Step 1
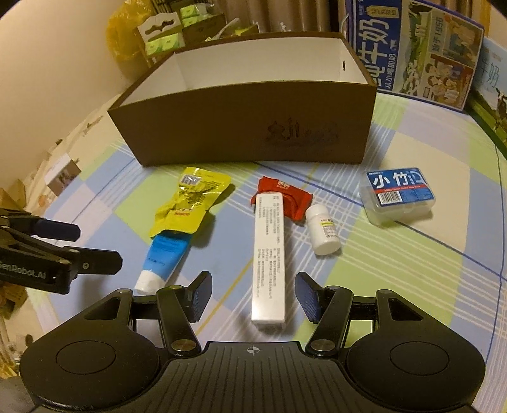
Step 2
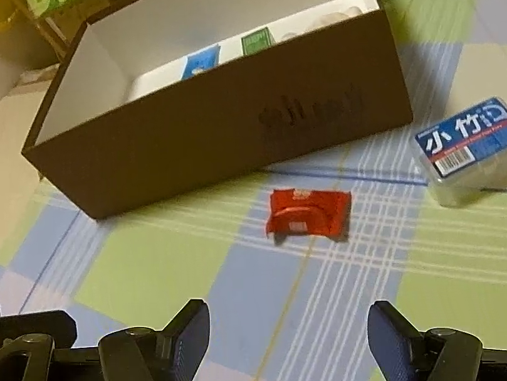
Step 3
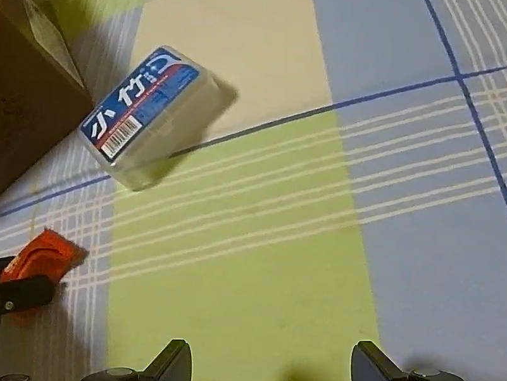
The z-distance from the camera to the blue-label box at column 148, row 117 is 0.269 m.
